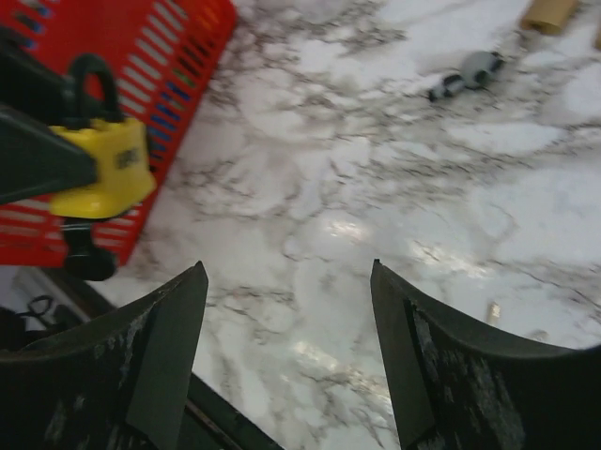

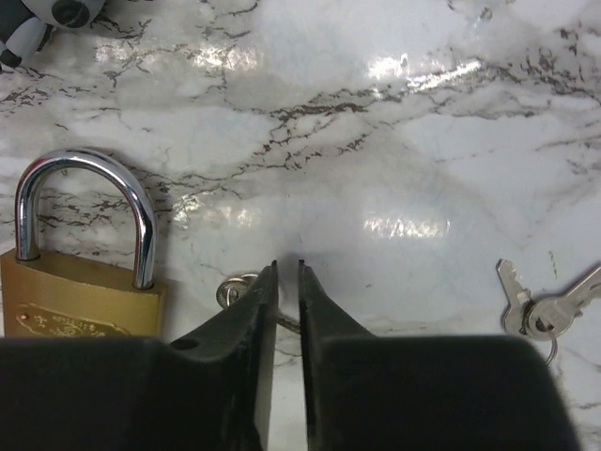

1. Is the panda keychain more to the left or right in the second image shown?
left
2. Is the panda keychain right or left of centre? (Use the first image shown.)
right
